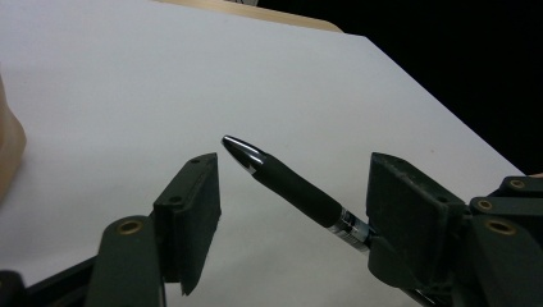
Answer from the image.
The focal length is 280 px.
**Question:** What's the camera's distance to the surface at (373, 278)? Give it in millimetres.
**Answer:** ~190 millimetres.

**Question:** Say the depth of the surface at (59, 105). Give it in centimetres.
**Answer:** ~18.5 centimetres.

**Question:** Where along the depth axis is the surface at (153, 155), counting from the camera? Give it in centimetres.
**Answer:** ~18.8 centimetres.

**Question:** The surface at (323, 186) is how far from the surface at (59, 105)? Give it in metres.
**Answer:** ~0.202 metres.

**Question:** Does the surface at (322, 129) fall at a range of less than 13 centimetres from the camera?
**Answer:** Nope.

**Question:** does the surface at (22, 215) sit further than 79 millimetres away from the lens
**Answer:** Yep.

